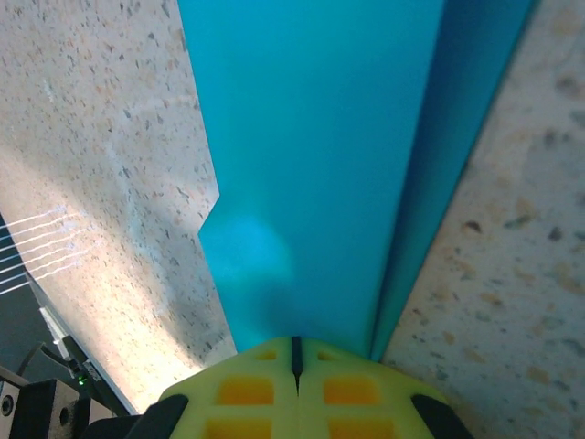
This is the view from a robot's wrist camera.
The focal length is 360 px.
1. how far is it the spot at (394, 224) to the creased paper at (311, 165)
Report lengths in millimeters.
18 mm.
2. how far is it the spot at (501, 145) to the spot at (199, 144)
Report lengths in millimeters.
71 mm.
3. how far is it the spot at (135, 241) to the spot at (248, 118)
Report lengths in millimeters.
107 mm.
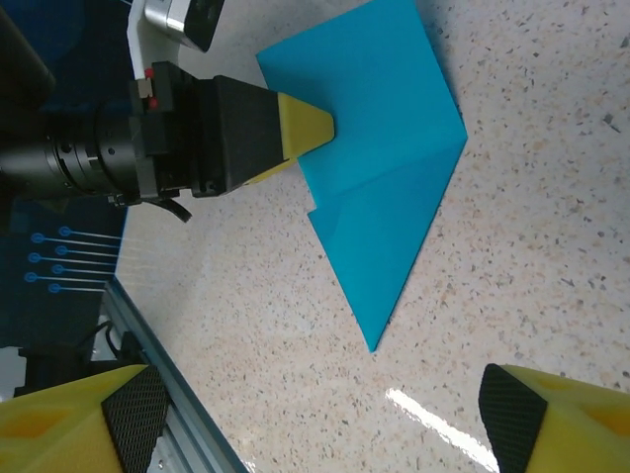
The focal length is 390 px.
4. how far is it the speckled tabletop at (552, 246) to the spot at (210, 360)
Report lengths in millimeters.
329 mm.
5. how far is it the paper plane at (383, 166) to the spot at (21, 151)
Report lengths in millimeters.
204 mm.
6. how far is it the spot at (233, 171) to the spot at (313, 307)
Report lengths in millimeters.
120 mm.
